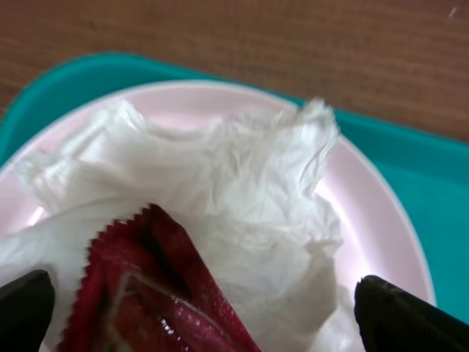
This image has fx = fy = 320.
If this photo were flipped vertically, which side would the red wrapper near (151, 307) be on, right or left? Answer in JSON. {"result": "left"}
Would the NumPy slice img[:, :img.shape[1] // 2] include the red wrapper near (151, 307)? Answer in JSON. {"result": "yes"}
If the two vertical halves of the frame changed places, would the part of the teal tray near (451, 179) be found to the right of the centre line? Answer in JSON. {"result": "no"}
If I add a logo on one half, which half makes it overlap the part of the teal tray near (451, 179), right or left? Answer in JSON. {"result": "right"}
